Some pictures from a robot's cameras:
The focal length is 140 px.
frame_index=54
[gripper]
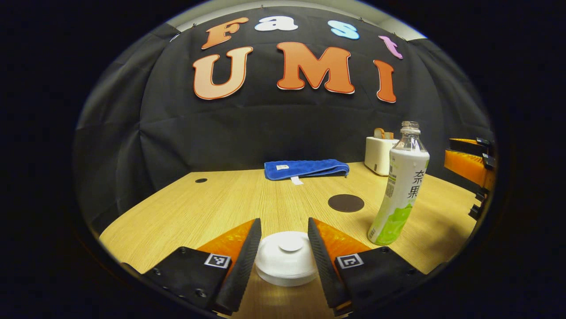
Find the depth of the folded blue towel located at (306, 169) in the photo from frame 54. 57.1 centimeters.
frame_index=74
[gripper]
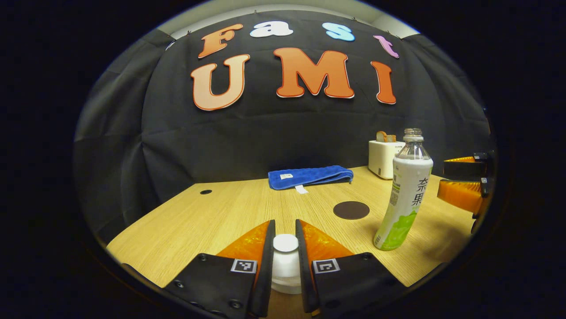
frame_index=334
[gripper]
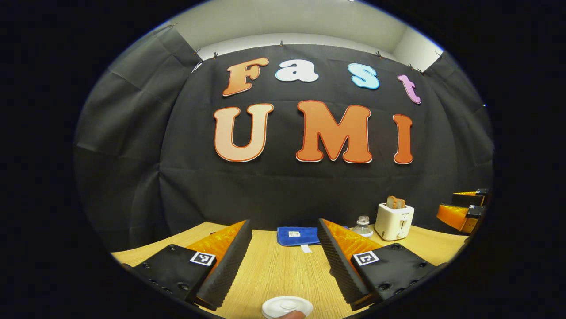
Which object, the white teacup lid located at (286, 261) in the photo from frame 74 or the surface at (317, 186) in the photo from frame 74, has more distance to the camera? The surface at (317, 186) in the photo from frame 74.
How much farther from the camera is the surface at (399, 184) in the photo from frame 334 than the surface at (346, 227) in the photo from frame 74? 25.6 centimeters.
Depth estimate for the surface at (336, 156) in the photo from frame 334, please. 59.0 centimeters.
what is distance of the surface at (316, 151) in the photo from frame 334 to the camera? 60.8 centimeters.
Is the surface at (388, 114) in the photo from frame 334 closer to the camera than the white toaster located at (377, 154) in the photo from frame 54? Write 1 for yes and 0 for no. 0
